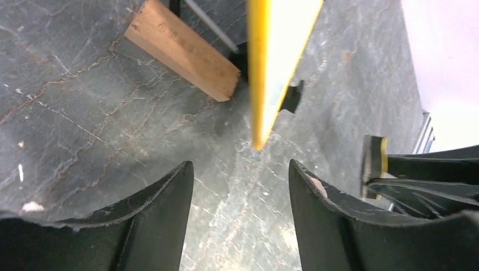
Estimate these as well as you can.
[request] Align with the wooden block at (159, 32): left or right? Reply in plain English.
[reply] My answer: left.
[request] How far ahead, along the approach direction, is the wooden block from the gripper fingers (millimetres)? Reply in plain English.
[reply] Estimated 56 mm.
